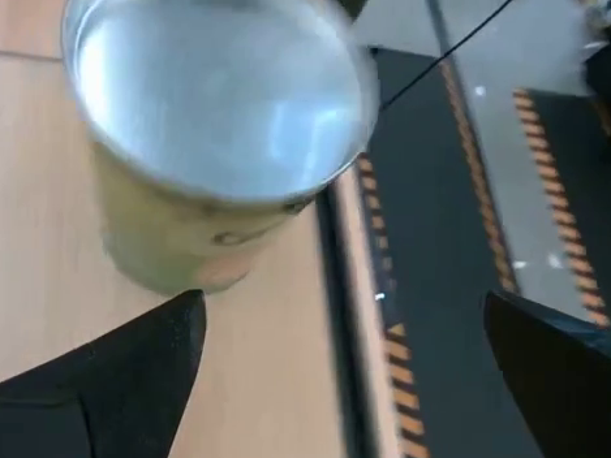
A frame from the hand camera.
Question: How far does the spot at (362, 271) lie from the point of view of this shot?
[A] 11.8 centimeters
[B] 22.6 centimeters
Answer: B

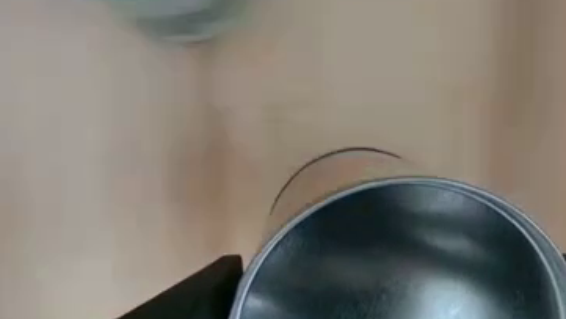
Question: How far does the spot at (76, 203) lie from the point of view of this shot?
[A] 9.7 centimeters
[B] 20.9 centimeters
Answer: B

